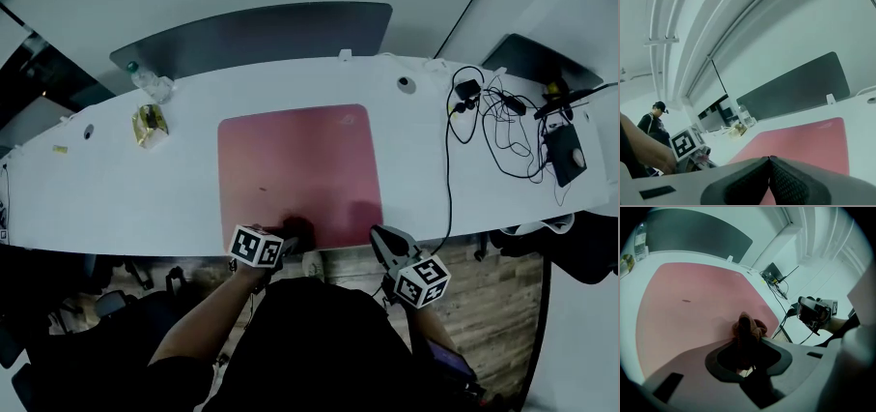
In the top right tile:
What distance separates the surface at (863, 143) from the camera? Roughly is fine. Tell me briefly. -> I'd say 15 centimetres.
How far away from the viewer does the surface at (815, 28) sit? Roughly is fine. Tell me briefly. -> I'd say 57 centimetres.
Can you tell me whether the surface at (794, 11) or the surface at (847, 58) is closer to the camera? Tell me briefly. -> The surface at (847, 58), it seems.
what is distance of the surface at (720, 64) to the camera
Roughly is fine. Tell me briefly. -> Looks like 144 centimetres.
